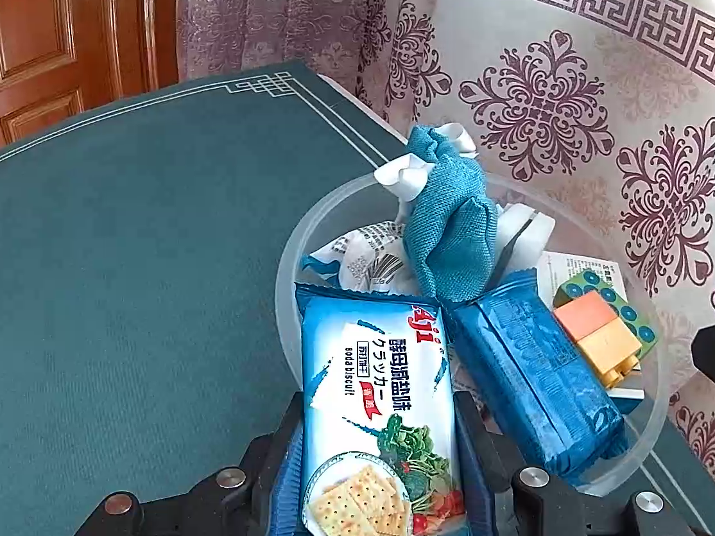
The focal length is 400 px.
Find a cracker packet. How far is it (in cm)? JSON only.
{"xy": [384, 533], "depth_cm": 8.7}
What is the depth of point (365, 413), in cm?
10.6
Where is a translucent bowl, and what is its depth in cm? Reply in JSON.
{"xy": [359, 202], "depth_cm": 23.6}
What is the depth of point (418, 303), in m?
0.131
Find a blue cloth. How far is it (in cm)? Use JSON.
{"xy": [452, 223], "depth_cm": 15.2}
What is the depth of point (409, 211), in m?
0.157
